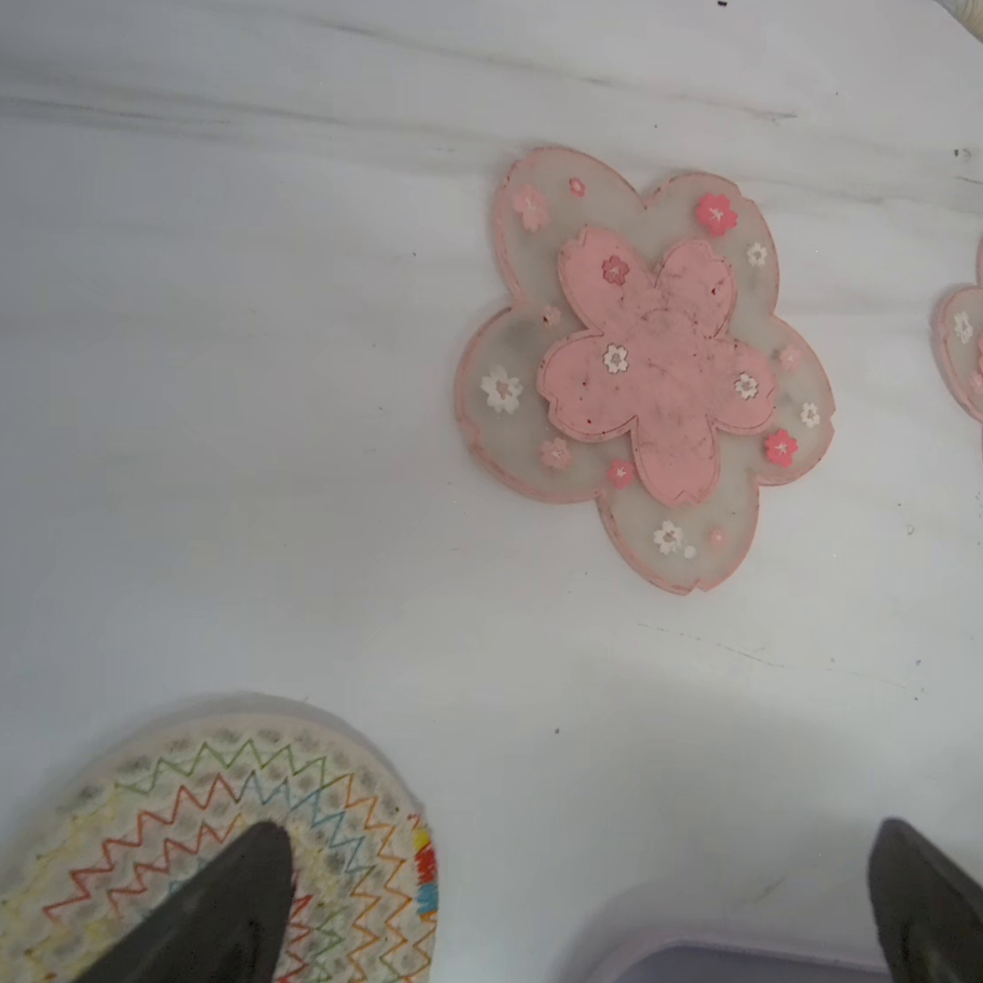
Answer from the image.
distance from camera to the pink flower coaster at <640, 393>? Report lengths in cm. Write numbers in words.
twenty-two centimetres

Would the pink flower coaster at <640, 393> make it through a 23 centimetres-wide passage? Answer yes or no.
yes

distance the pink flower coaster at <640, 393> and the woven coaster at <130, 831>
Report lengths in cm. Write numbers in words.
nineteen centimetres

